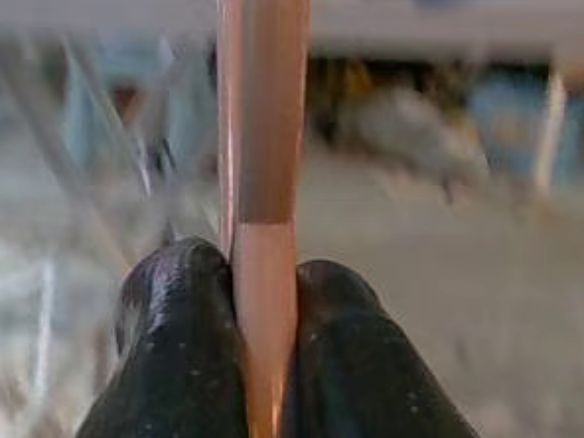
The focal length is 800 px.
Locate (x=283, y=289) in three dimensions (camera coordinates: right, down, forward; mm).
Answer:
(-1, 7, 82)

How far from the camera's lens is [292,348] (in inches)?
3.10

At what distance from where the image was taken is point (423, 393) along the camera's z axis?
0.070m

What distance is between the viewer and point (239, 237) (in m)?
0.085

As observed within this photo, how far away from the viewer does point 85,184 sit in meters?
0.844

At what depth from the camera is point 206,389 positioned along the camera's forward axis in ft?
0.214

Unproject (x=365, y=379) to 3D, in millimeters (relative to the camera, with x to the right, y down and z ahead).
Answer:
(6, 14, 70)

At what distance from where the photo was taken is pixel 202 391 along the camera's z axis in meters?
0.065

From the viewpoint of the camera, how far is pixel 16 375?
1.227m

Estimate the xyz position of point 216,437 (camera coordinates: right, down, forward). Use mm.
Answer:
(-6, 17, 61)

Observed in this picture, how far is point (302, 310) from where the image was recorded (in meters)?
0.082

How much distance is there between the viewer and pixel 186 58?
1090 millimetres
